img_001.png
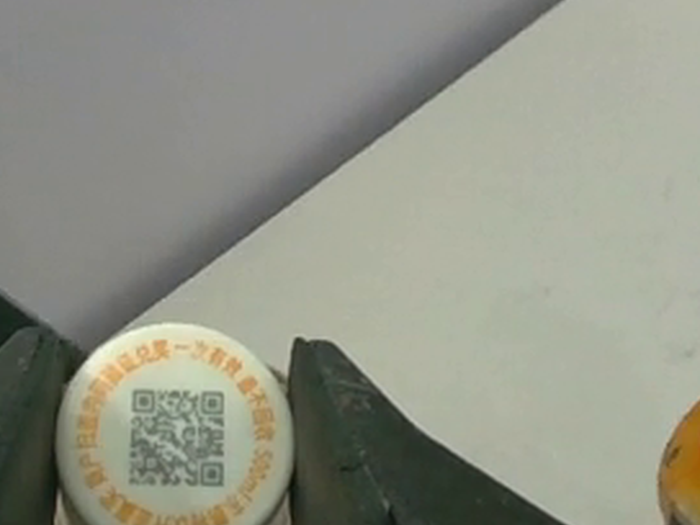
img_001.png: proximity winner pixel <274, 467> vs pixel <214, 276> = pixel <274, 467>
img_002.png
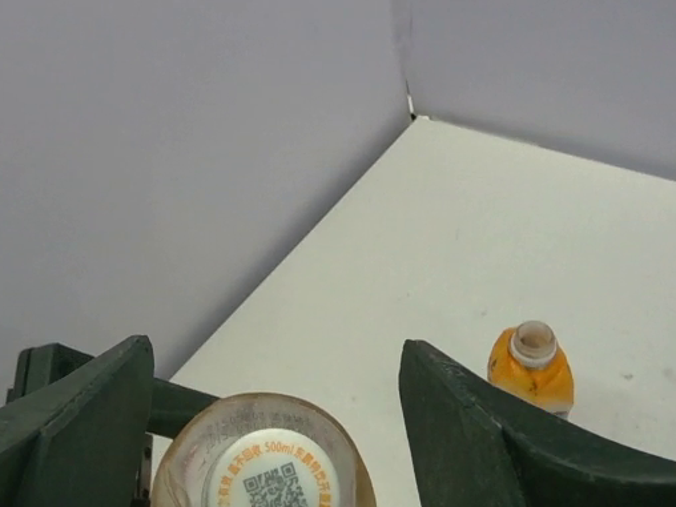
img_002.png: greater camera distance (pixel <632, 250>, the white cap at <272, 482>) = pixel <632, 250>
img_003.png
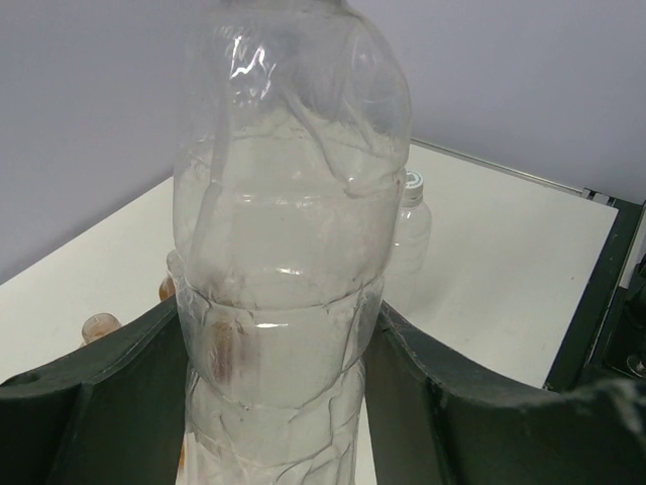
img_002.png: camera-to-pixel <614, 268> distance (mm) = 693
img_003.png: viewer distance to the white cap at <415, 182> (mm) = 455
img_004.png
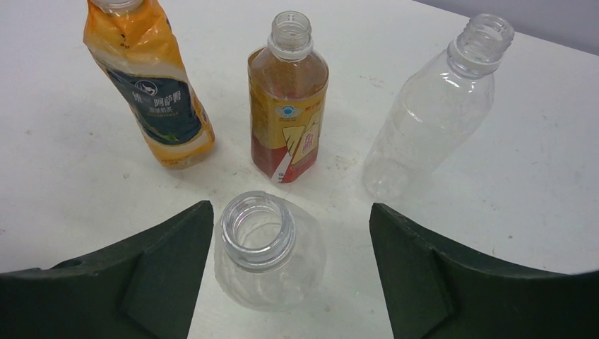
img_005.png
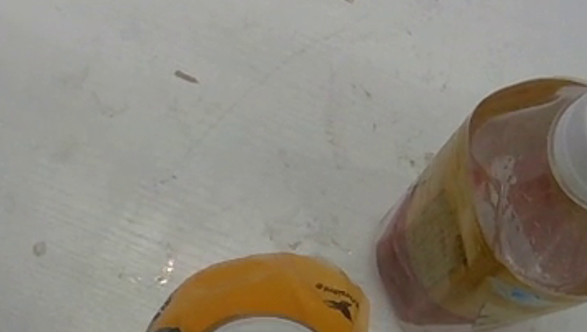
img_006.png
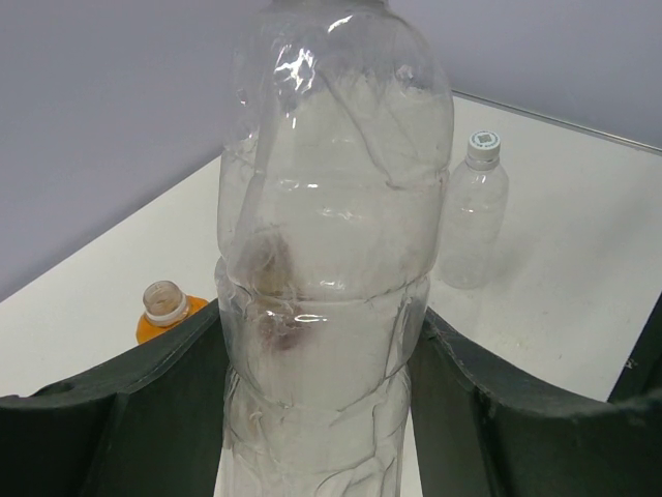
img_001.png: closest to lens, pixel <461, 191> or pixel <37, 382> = pixel <37, 382>
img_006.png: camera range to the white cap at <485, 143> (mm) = 415
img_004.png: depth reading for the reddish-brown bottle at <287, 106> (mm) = 232
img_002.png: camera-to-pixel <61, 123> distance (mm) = 525
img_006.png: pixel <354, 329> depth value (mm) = 91
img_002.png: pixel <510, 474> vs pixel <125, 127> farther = pixel <125, 127>
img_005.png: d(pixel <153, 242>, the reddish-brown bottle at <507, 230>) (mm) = 189
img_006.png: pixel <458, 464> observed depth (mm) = 79
